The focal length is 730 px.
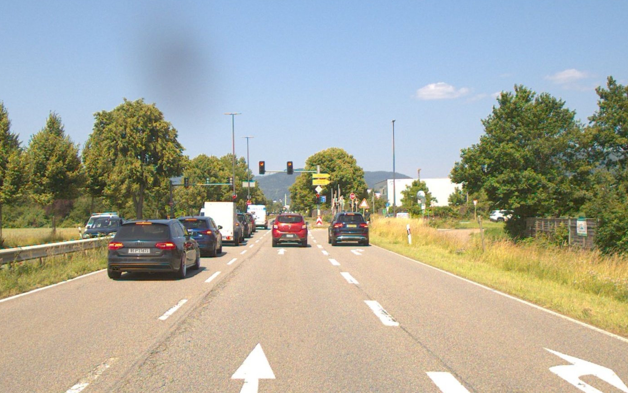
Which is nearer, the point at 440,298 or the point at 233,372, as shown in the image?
the point at 233,372

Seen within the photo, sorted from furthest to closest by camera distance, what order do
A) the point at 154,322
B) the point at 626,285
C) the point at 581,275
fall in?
the point at 581,275 > the point at 626,285 > the point at 154,322

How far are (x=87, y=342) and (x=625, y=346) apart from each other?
648 cm

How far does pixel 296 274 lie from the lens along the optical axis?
19009mm

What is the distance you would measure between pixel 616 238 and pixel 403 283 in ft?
58.5

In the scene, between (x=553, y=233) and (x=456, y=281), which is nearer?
(x=456, y=281)

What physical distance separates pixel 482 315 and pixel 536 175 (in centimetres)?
3368

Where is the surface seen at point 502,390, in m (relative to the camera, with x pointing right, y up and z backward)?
(1.68, -1.65, -6.46)

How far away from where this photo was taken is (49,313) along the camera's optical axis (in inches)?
449

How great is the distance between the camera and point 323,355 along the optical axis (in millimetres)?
8127

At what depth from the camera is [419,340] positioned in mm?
9174

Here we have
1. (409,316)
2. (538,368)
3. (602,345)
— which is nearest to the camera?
(538,368)

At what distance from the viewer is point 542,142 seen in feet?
140

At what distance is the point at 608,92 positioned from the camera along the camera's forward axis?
1802 inches

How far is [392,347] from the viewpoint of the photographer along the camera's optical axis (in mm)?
8556

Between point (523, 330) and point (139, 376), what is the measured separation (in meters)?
5.33

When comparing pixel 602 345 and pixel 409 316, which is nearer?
pixel 602 345

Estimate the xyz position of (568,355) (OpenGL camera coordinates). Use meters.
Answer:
(2.86, -1.70, -8.19)

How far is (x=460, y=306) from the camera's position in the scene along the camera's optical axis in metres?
12.5

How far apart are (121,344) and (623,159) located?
139 feet

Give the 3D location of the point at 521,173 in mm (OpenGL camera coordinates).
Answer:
(12219, 1303, -43084)

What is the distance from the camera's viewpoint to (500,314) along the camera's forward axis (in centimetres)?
1142

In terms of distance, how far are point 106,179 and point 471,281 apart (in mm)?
65676
